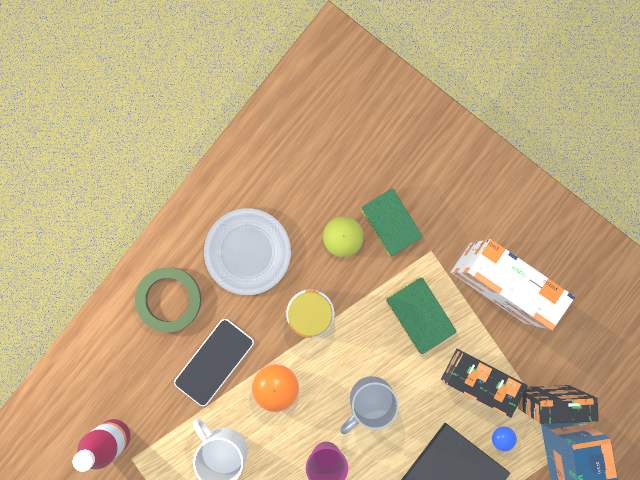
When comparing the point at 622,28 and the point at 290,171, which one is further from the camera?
the point at 622,28

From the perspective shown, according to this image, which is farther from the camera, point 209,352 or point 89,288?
point 89,288

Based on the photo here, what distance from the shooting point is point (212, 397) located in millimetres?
1733

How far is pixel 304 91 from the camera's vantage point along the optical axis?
175.7 cm

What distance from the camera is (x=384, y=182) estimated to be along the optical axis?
5.751ft

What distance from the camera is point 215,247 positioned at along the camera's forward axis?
1737mm

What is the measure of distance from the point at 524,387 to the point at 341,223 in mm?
410

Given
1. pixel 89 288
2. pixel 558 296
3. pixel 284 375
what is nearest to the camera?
pixel 558 296

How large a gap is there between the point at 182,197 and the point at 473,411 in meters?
0.631

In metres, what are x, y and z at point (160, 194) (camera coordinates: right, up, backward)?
(-0.383, 0.109, -2.398)

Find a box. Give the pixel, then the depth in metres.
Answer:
(484, 383), 1.664 metres

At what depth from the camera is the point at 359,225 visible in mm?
1708

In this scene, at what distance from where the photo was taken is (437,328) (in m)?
1.715

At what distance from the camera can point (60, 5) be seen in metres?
2.412

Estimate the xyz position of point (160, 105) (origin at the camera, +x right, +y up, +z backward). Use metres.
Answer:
(-0.384, 0.324, -2.405)

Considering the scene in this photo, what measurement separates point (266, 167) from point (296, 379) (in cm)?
37.2

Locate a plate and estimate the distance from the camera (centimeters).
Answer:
(247, 251), 174.4 centimeters

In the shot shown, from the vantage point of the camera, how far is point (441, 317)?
171.5cm

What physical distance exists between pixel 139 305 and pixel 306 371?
1.019 ft
